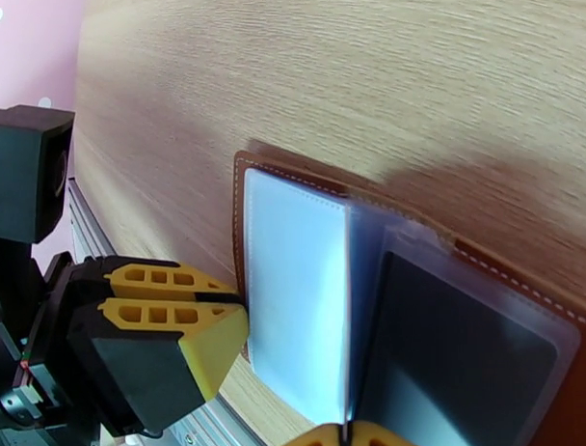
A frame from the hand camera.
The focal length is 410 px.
Depth to point (95, 79), please. Answer in m. Reply in plain English.
It's roughly 0.358 m from the lens.
Distance from camera to point (164, 47) minus distance to point (133, 261): what is it in m? Reply in plain English.
Looks like 0.031 m.
Hey, which is nearer the camera, point (572, 324) or point (399, 431)? Reply in plain English.
Point (572, 324) is the nearer one.
Given point (580, 393) and point (171, 120), return the one farther from the camera. Reply in plain English.
I'd go with point (171, 120).
If you stretched a string from point (164, 47) straight to point (133, 261), how long would it be in m? Reply in plain English.
Roughly 0.125 m.
